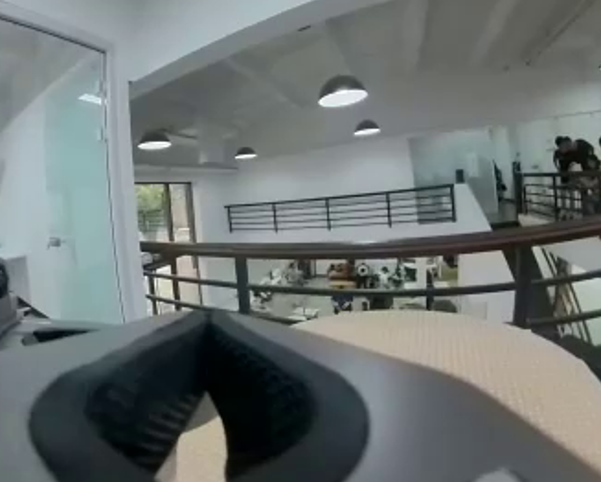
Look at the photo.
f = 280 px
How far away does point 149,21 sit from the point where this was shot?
I'd say 148 cm.

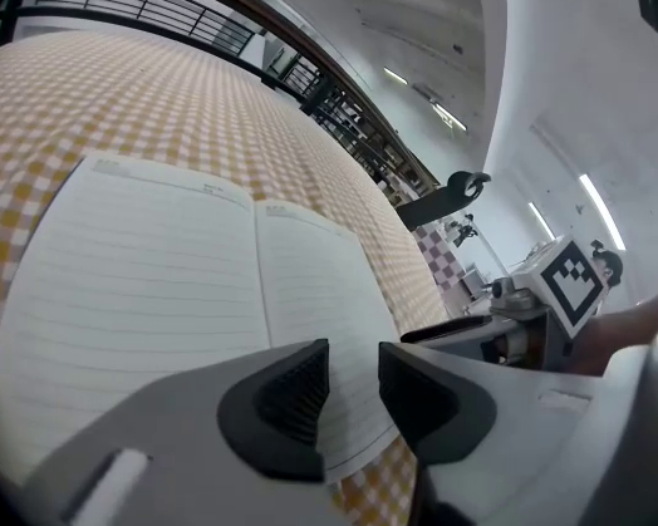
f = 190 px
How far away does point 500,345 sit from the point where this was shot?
I'd say 11 cm.

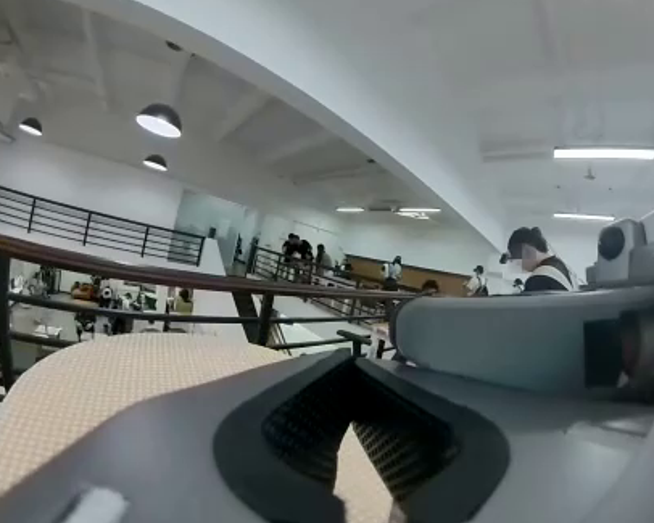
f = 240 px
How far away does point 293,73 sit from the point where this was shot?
I'd say 136 cm.

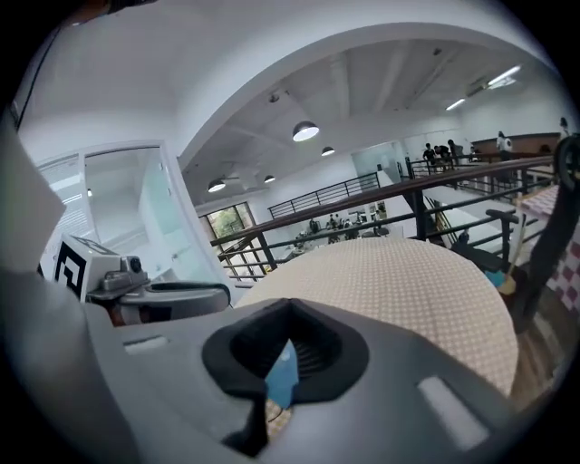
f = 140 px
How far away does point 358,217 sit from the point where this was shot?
I'd say 734 cm.

